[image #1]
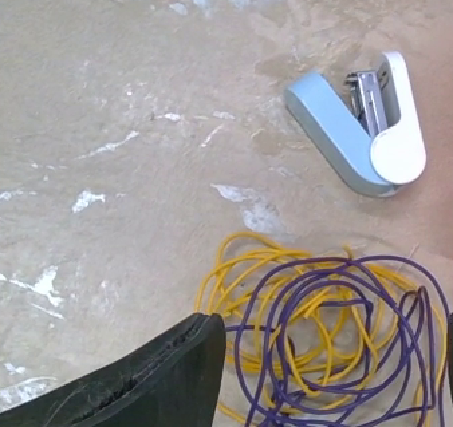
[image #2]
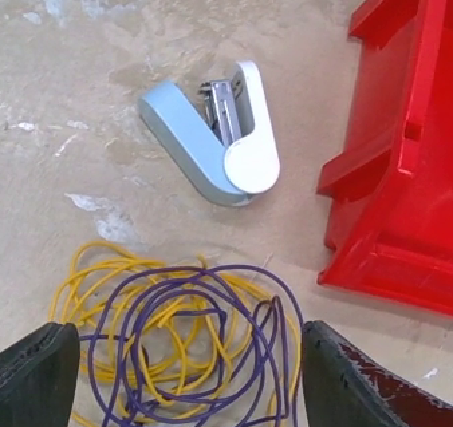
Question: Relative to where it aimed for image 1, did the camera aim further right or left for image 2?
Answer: Right.

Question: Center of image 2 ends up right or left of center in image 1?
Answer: Right.

